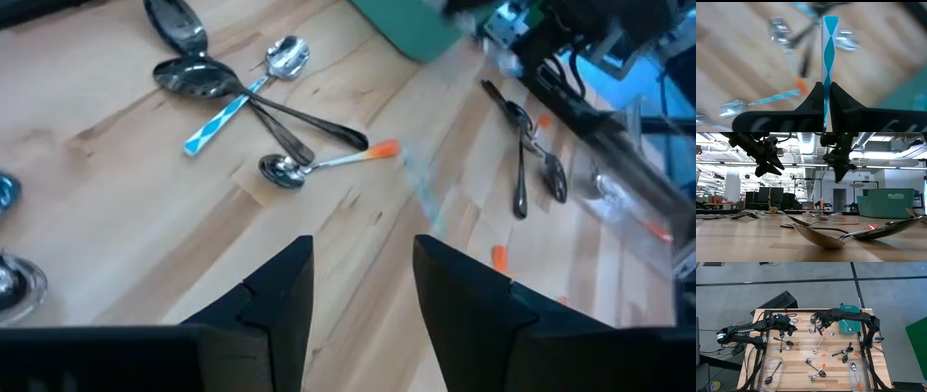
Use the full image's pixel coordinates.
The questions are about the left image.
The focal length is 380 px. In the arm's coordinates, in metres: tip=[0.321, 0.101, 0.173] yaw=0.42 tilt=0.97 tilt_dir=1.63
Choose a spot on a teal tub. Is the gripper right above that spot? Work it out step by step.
Teal tub: at (401, 17)
Going straight down, the gripper lands at: (223, 340)
Offset right in the image ~ 0.145 m
Offset up in the image ~ 0.360 m
Image right, in the arm's axes = (cos(yaw), sin(yaw)) = (cos(0.42), sin(0.42)) = (0.913, 0.408)
Image up, in the arm's axes = (-sin(yaw), cos(yaw)) = (-0.408, 0.913)
Move = offset right * image right + offset up * image up = 0.145 * (0.913, 0.408) + 0.360 * (-0.408, 0.913) = (-0.014, 0.388) m
New position = tip + move = (0.321, 0.101) + (-0.014, 0.388) = (0.307, 0.489) m
Distance to move = sqrt((-0.014)**2 + 0.388**2) = 0.388 m
Lined up (within 0.02 m)? 0.388 >= 0.02, so no
